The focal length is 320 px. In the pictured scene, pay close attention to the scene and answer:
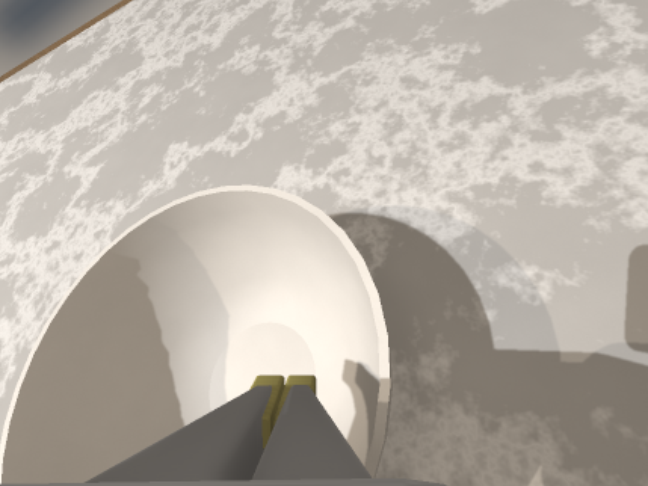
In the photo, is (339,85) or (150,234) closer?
(150,234)

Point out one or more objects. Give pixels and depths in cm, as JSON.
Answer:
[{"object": "bowl", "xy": [200, 334], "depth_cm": 18.7}]

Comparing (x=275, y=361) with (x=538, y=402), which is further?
(x=275, y=361)

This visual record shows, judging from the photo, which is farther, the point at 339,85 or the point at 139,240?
the point at 339,85

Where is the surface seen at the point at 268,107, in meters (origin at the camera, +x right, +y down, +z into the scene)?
(-0.047, -0.114, 0.283)

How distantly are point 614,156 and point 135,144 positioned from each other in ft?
1.247

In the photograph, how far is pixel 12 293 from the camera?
0.287 m

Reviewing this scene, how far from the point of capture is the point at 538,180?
169 millimetres

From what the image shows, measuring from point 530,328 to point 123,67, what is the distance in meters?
0.520

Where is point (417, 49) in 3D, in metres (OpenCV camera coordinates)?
(0.073, -0.148, 0.252)

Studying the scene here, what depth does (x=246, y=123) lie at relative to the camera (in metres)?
0.284

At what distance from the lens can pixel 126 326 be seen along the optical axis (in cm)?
17.2

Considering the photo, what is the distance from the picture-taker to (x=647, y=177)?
0.150 metres

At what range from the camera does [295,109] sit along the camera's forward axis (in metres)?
0.270

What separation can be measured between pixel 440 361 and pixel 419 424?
0.029 meters

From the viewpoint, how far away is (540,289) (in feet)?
0.472

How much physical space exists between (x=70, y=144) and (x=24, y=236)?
119mm

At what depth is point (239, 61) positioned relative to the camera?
13.24 inches
